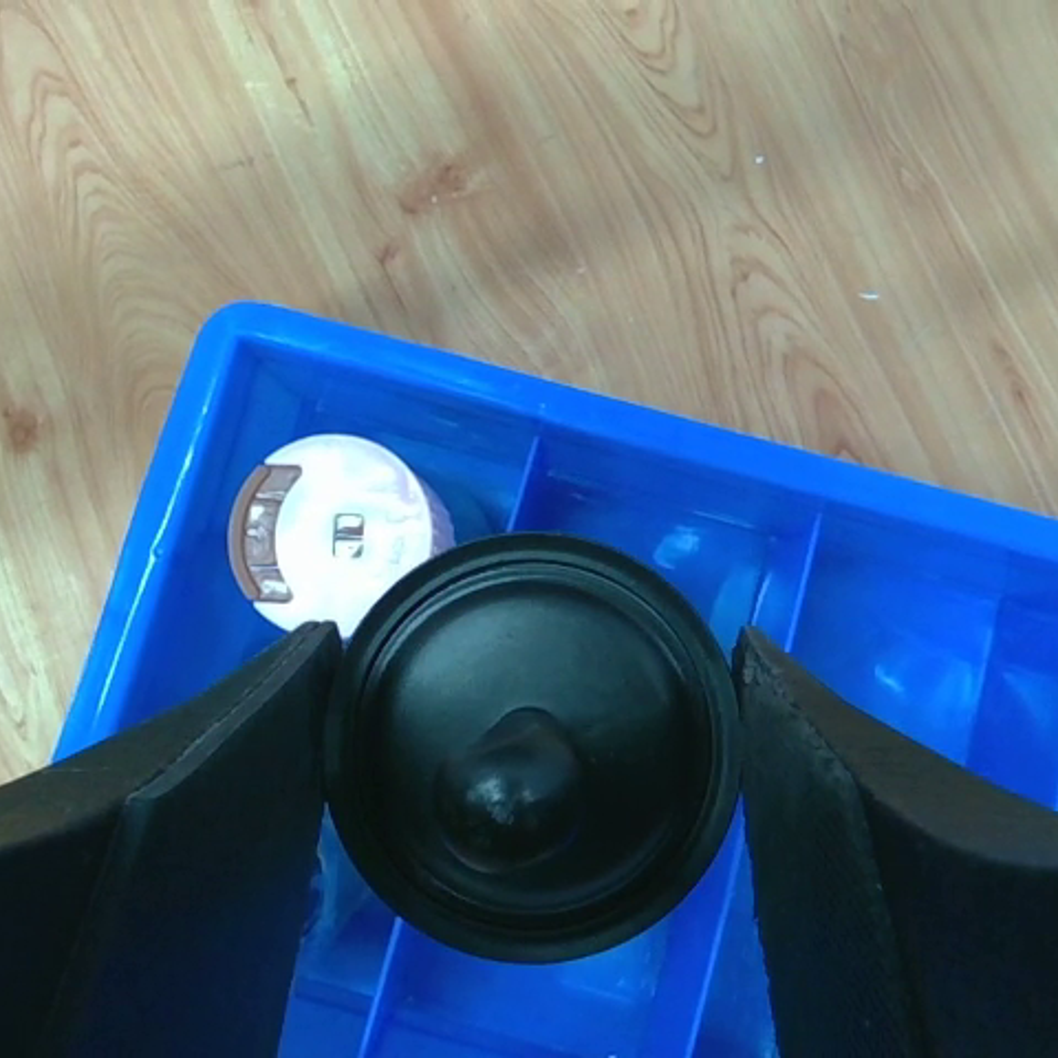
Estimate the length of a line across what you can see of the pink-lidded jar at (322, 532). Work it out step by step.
Actual size ≈ 4.5 cm
Endpoints: (250, 598), (401, 463)
Size in pixels = sqrt((401 - 250)^2 + (598 - 463)^2) = 203 px
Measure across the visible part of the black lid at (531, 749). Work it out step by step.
Actual size ≈ 6.0 cm
Endpoints: (531, 534), (531, 959)
Size in pixels = 959 - 534 = 425 px
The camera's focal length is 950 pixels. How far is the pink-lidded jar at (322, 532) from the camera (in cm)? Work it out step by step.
Distance = focal length * actual size / size in pixels = 950 * 4.5 / 203 = 21.1 cm
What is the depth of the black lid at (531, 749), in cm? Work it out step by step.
Distance = focal length * actual size / size in pixels = 950 * 6.0 / 425 = 13.4 cm
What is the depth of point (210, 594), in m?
0.269
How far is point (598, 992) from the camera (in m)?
0.304
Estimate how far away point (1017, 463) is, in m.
0.333
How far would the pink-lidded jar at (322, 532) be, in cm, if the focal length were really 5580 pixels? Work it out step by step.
Distance = focal length * actual size / size in pixels = 5580 * 4.5 / 203 = 123.7 cm
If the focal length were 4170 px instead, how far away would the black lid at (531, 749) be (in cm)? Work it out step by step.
Distance = focal length * actual size / size in pixels = 4170 * 6.0 / 425 = 58.9 cm
